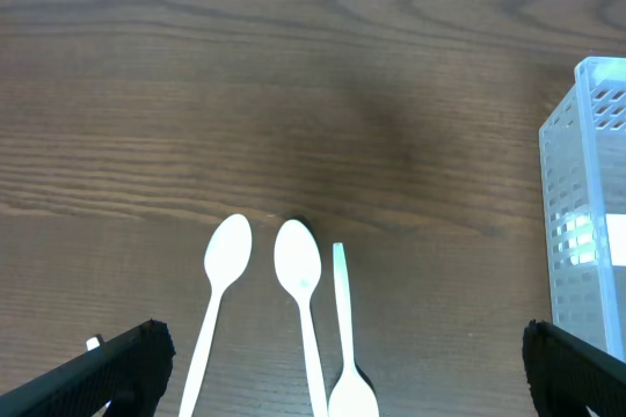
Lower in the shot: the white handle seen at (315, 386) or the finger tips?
The white handle seen at (315, 386) is lower in the shot.

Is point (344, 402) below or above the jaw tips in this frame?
Point (344, 402) appears below the jaw tips in the frame.

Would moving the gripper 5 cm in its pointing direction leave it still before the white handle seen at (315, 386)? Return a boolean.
True

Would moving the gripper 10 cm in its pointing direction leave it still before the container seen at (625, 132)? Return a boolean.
True

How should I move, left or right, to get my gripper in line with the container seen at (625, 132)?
The container seen at (625, 132)? right.

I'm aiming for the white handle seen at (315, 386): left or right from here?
Looks like left.

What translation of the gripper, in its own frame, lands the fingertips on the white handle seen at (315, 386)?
The gripper should go 2.1 cm to the left, 18.1 cm down and 13.2 cm forward.

